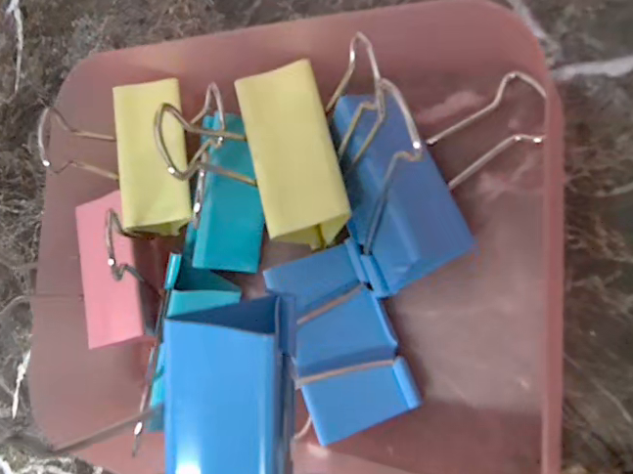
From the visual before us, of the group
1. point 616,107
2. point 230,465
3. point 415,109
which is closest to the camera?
point 230,465

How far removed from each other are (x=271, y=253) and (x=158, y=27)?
0.111m

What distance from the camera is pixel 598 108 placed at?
184 mm

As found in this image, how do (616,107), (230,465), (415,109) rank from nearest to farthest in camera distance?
1. (230,465)
2. (616,107)
3. (415,109)

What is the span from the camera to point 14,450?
0.314 metres

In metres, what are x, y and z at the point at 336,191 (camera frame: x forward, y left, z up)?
(0.193, -0.005, 0.013)

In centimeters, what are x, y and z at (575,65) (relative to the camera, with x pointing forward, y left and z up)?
(18.7, -7.3, 4.6)

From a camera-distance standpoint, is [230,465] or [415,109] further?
[415,109]

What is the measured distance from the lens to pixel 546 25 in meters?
0.191

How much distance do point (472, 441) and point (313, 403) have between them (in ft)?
0.152

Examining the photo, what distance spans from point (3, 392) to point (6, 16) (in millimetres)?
182

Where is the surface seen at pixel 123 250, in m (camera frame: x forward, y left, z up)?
(0.235, 0.070, -0.004)

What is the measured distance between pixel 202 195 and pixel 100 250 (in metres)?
0.047

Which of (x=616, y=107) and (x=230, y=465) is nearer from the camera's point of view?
(x=230, y=465)

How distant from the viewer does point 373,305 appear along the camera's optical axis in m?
0.207

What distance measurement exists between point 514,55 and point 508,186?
0.120 ft

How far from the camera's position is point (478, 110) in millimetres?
201

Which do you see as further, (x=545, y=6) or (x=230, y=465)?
(x=545, y=6)

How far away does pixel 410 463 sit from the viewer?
0.210 meters

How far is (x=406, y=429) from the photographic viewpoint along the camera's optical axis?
21.2 cm

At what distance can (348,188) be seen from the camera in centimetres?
20.1

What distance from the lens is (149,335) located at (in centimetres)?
23.5

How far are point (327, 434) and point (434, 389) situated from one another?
35 millimetres
